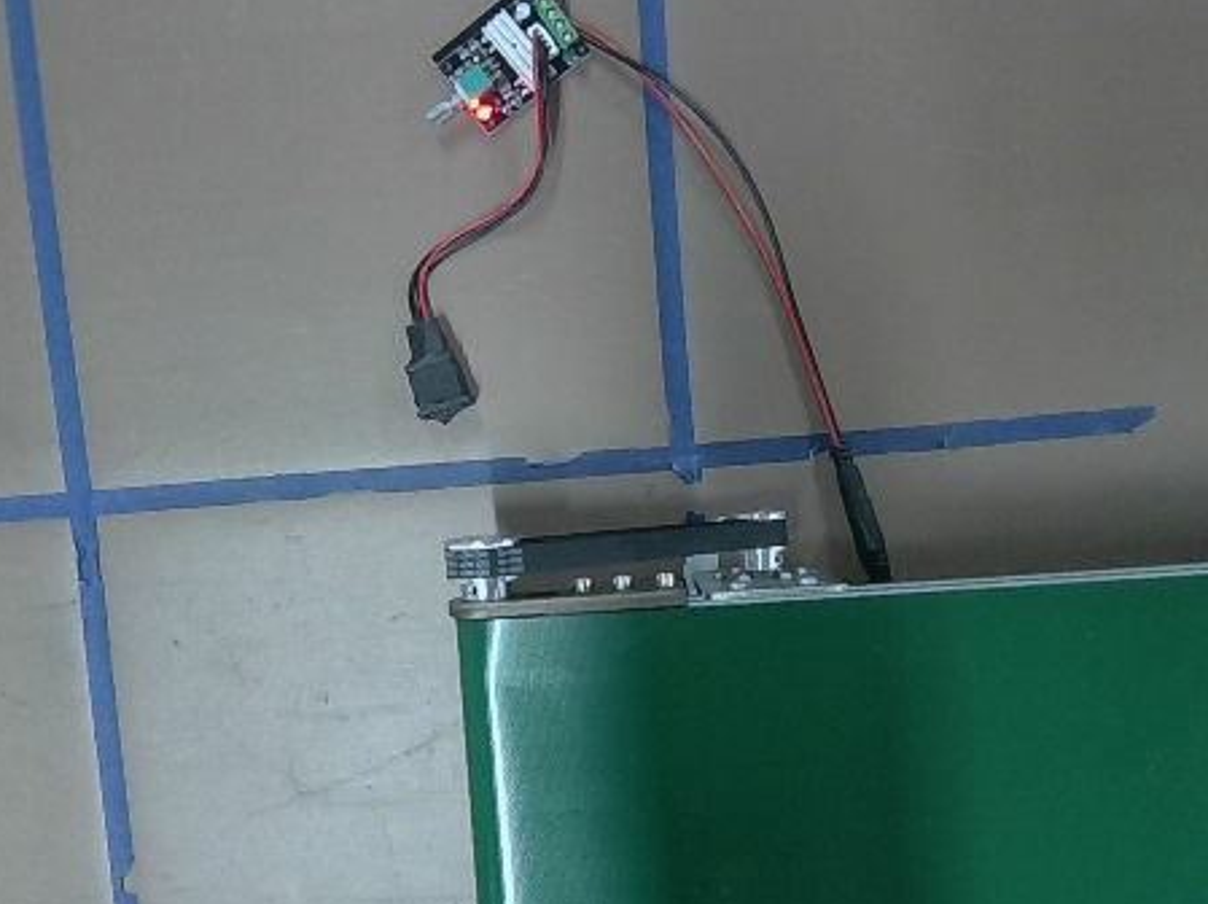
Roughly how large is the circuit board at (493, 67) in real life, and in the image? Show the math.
Physical size ≈ 5.1 cm
Edges: (456, 98), (563, 12)
Size in pixels = √((563 - 456)² + (98 - 12)²) = 137 px
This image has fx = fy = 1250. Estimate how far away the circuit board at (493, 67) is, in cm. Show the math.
Distance = focal length × physical size / size in pixels = 1250 × 5.1 / 137 = 46.5 cm
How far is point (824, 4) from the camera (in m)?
0.475
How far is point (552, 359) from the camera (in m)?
0.489
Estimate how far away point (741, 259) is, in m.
0.485
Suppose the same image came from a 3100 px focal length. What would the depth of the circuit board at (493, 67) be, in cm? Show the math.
Distance = focal length × physical size / size in pixels = 3100 × 5.1 / 137 = 115.4 cm
